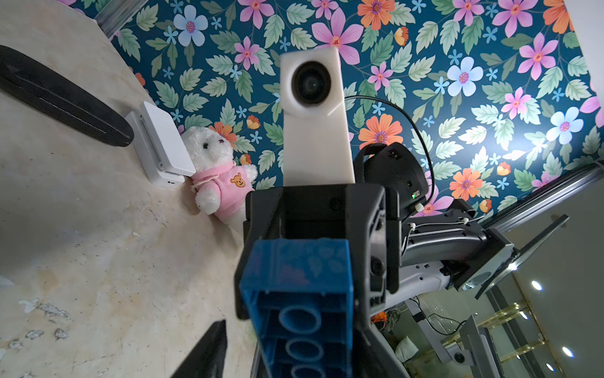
Q1. Is the surface at [157, 331] or the surface at [552, 36] the nearer one?
A1. surface at [157, 331]

Q2. Seen from the camera, which is farther off, the surface at [498, 187] or the surface at [105, 279]?
A2. surface at [498, 187]

Q3. Estimate how far from the lens the surface at [113, 197] is. Use inches. Roughly is fine. Number only.
A3. 13

Q4. how far is the surface at [500, 77] from the surface at [157, 331] in real life
Use inches. Roughly is fine. Number only.
A4. 35

Q5. So how far is the surface at [105, 279] from the surface at [552, 36]? Use inches. Roughly is fine. Number only.
A5. 40

